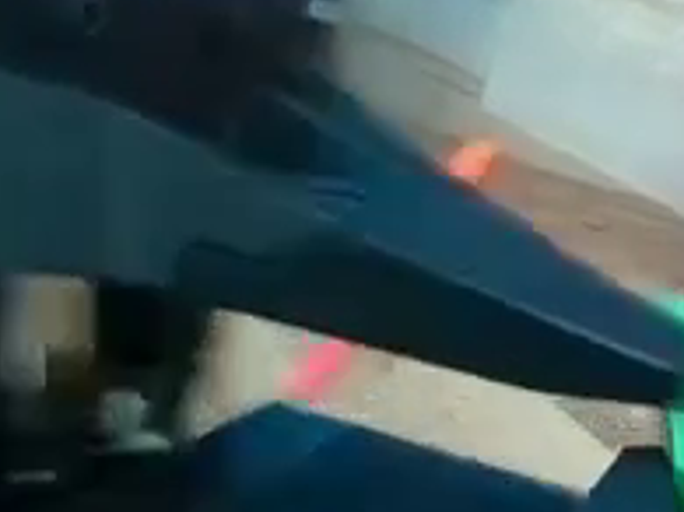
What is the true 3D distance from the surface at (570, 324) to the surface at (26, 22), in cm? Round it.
6

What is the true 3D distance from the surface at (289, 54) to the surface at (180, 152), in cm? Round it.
2

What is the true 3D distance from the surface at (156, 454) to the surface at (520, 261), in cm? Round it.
5

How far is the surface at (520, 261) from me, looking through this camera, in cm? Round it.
12

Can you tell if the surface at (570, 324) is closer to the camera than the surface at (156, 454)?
yes

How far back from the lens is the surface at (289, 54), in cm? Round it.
13

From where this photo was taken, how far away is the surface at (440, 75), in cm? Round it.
56

